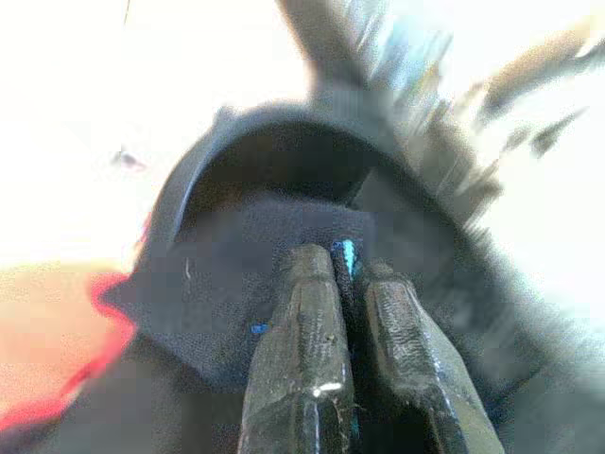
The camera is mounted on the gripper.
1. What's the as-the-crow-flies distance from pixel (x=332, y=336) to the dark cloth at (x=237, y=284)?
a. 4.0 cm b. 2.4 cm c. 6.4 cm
c. 6.4 cm
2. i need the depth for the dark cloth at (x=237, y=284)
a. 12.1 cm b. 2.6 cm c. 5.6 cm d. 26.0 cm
a. 12.1 cm
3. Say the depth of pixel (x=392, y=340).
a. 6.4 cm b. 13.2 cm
a. 6.4 cm
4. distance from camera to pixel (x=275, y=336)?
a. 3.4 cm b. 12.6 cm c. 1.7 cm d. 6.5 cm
d. 6.5 cm
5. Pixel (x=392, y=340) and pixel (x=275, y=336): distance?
2.0 cm.
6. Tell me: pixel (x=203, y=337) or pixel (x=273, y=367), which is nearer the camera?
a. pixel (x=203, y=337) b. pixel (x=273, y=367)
b. pixel (x=273, y=367)
